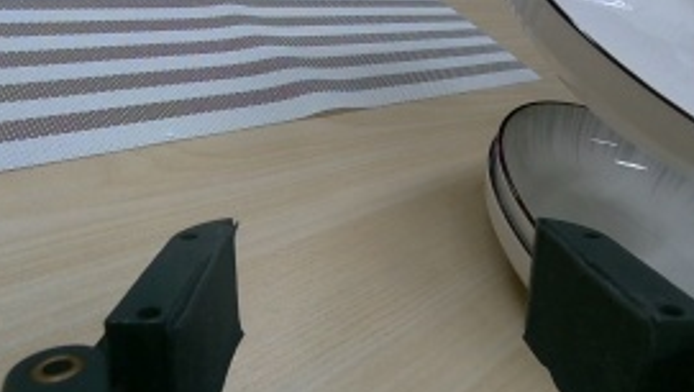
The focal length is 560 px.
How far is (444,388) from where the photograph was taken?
0.188 metres

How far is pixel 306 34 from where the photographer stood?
0.343m

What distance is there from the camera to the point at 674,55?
248 millimetres

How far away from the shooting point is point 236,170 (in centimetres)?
23.3

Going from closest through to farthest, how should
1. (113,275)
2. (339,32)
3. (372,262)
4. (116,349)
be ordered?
(116,349), (113,275), (372,262), (339,32)

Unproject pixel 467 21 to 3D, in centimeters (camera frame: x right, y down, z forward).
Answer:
(9.9, -14.2, 46.4)

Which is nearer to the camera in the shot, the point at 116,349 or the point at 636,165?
the point at 116,349

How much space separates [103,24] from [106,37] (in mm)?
11

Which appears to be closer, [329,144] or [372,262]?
[372,262]

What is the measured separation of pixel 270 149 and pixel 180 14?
11.3 cm

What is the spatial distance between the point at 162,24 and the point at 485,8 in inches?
12.49

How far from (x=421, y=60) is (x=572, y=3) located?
0.139 m

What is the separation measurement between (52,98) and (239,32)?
121 mm

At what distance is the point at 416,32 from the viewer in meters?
0.409

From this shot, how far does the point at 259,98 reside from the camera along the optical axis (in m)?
0.276

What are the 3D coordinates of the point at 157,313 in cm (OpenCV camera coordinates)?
(-2.4, 1.5, 7.0)

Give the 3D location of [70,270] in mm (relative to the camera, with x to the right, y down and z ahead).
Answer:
(-86, 23, 171)

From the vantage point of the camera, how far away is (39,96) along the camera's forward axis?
8.75 inches

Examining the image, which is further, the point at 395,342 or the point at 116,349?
the point at 395,342

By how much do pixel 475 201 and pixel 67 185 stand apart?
182 millimetres

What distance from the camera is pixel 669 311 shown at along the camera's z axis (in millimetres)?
72

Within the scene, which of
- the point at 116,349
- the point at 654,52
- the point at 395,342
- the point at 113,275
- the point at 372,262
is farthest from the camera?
the point at 654,52

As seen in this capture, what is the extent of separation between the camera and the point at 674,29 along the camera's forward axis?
25.8 centimetres
